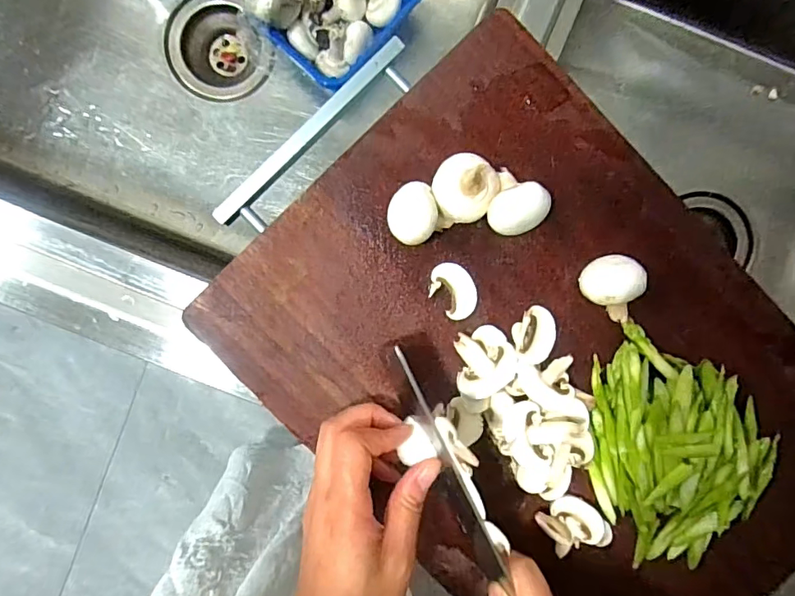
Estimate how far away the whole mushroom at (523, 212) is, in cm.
29.9
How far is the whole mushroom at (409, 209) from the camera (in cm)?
30.2
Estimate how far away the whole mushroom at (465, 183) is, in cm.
29.6
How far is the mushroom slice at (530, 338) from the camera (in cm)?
31.5
